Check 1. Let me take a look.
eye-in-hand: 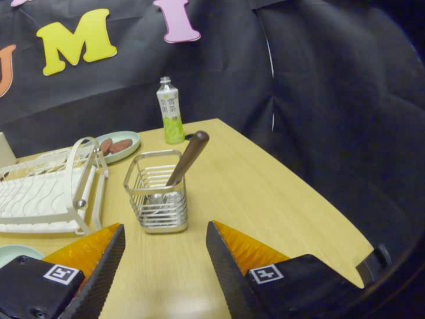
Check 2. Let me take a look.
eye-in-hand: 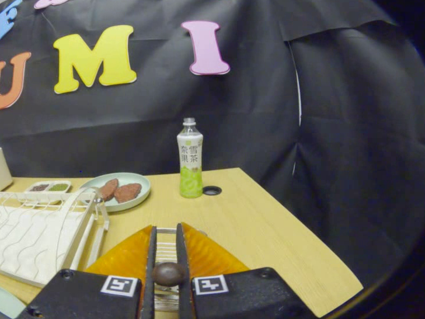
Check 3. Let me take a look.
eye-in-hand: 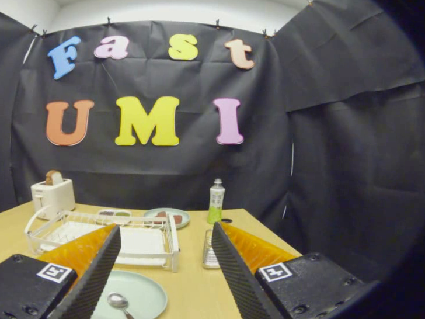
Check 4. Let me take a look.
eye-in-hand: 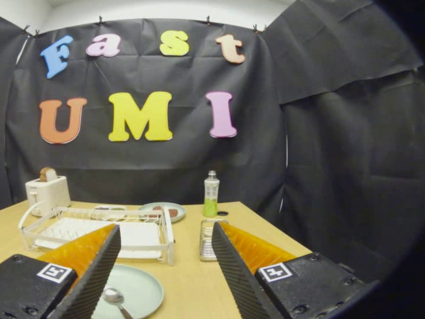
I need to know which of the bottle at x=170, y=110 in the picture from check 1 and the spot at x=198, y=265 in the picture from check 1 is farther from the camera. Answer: bottle at x=170, y=110 in the picture from check 1
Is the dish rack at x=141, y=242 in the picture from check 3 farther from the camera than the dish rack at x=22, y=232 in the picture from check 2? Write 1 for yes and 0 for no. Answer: 1
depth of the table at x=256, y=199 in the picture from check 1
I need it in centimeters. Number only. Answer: 31
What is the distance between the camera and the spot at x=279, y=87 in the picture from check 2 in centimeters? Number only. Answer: 73
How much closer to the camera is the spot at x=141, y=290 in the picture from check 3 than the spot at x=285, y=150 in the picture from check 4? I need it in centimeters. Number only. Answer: 86
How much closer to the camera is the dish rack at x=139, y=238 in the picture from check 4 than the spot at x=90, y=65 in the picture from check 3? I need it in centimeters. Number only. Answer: 32
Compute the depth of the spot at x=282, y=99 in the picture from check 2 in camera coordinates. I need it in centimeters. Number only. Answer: 74
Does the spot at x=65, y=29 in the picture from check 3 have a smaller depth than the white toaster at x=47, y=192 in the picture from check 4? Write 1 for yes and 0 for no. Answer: 0
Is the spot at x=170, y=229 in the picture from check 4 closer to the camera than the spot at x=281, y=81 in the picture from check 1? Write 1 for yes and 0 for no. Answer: 1
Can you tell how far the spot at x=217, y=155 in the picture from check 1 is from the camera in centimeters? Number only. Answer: 46
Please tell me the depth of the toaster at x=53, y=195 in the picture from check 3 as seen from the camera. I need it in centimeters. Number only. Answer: 50
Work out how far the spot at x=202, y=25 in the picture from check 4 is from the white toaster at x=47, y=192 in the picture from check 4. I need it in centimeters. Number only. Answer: 148
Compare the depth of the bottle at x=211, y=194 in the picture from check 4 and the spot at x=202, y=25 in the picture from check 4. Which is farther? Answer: spot at x=202, y=25 in the picture from check 4
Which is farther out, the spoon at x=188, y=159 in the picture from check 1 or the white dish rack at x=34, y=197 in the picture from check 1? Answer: white dish rack
